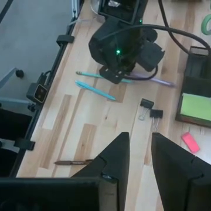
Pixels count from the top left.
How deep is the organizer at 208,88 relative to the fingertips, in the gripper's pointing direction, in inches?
14.1 inches.
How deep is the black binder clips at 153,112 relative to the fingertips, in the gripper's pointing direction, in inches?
14.3 inches.
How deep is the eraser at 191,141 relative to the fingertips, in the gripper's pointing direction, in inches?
11.8 inches.
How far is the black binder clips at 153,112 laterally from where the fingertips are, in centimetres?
7.0 centimetres right.
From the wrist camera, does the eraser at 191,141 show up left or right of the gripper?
Right.
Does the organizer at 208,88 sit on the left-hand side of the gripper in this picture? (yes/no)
No.
